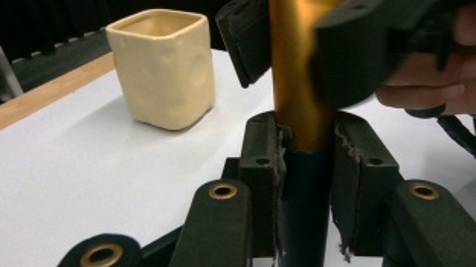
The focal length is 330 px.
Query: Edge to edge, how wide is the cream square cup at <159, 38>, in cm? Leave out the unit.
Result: 9.6
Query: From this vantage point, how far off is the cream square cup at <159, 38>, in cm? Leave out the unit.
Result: 30.5
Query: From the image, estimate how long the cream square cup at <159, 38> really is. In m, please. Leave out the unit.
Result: 0.139
